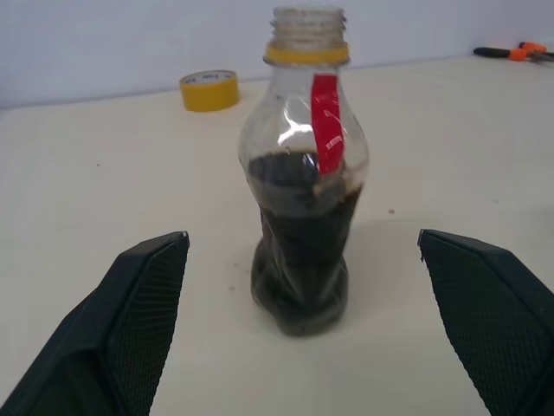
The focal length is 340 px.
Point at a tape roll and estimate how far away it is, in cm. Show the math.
Position in the image: (209, 90)
Endpoints: (181, 94), (237, 87)
Size in the image = √((237 - 181)² + (94 - 87)²) = 56 px
Actual size ≈ 8.5 cm
Distance = focal length × actual size / size in the image = 340 × 8.5 / 56 = 51.6 cm
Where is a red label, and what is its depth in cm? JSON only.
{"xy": [333, 138], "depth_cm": 13.5}
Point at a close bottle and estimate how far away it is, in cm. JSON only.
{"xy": [297, 256], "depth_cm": 15.9}
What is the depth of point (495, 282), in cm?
7.0
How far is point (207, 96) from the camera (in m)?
0.507
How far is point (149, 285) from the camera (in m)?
0.073
